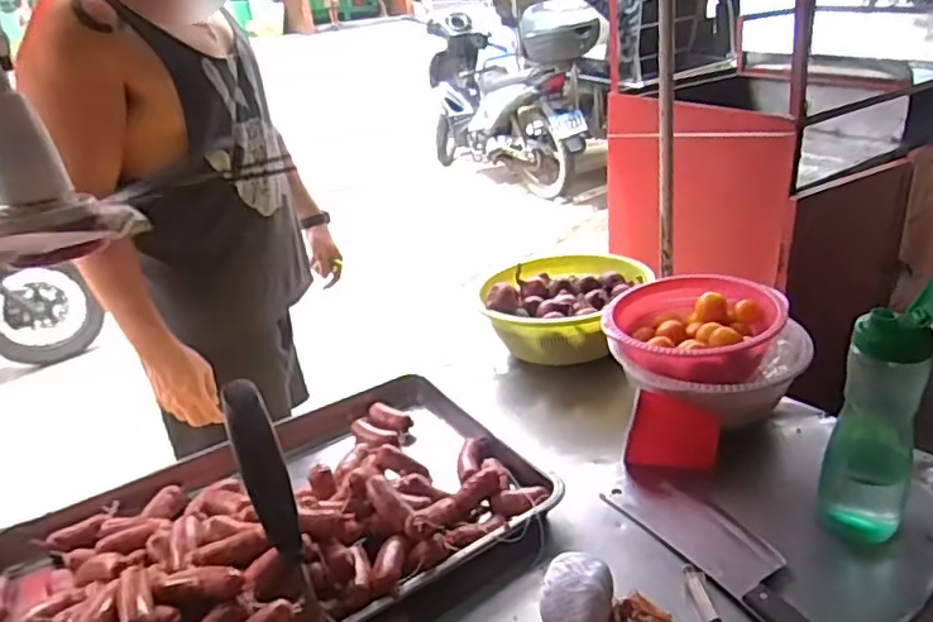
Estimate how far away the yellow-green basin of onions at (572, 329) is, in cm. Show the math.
Opposite edges: (485, 280), (655, 279)
Real size ≈ 28.0 cm
Apparent size = sqrt((655 - 485)^2 + (280 - 279)^2) = 170 px
Focal length ≈ 710 px
Distance from the camera = focal length * real size / apparent size = 710 * 28.0 / 170 = 116.9 cm
